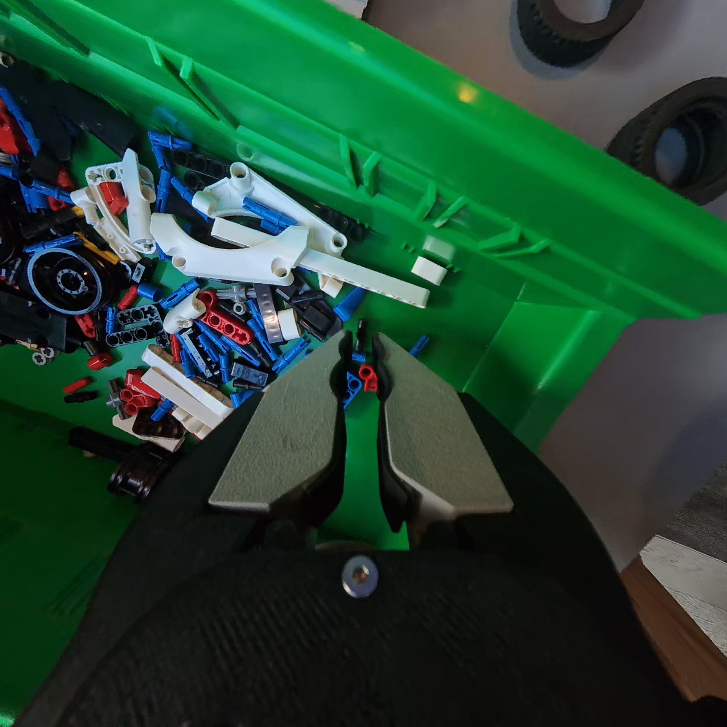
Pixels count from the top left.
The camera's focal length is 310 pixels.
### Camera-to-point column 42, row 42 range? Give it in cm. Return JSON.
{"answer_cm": 9.3}

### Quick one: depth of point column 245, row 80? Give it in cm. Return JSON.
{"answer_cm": 6.6}

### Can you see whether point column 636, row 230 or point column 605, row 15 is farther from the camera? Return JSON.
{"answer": "point column 605, row 15"}

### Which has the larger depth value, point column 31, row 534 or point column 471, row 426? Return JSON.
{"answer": "point column 31, row 534"}

